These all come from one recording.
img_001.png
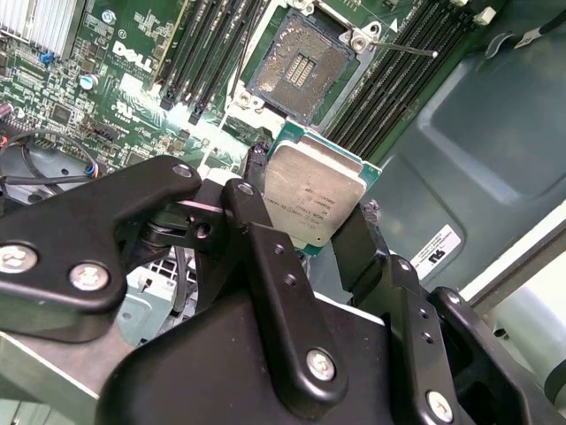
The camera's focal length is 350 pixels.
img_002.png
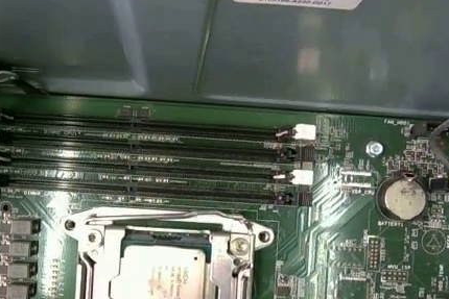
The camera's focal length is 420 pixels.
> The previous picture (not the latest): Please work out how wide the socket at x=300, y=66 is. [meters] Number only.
0.047
